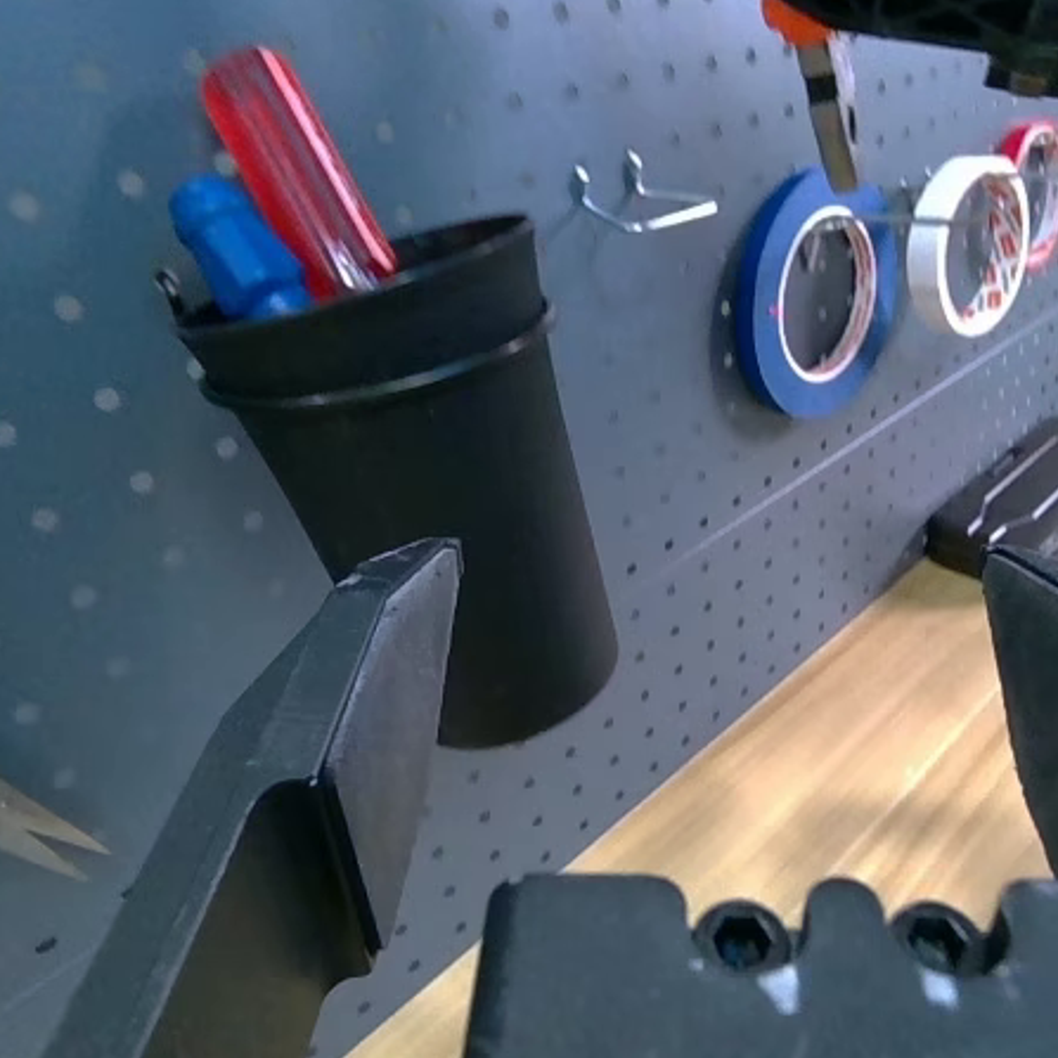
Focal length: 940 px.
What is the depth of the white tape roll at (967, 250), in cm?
45.4
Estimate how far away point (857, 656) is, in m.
0.556
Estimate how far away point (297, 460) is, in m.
0.198
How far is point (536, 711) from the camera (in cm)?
23.3
